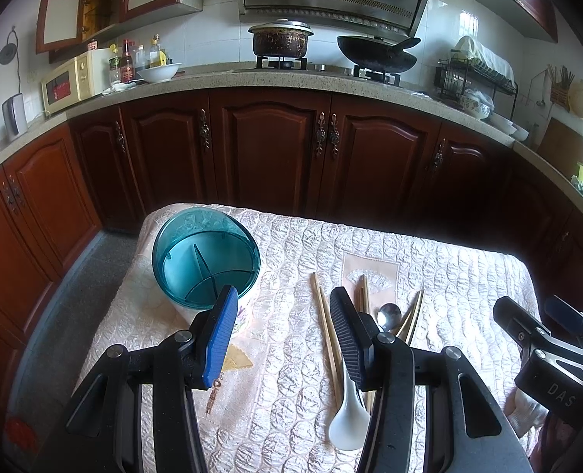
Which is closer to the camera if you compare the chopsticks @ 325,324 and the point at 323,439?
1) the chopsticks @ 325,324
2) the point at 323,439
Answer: 2
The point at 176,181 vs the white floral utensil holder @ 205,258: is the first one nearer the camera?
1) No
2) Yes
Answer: 1
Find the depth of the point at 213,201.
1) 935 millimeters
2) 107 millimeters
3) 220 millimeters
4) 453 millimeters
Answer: 1
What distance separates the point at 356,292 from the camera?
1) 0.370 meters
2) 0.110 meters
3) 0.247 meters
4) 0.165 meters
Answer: 1
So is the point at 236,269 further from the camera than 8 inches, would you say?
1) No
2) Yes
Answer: 2
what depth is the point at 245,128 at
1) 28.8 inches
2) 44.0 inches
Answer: 1
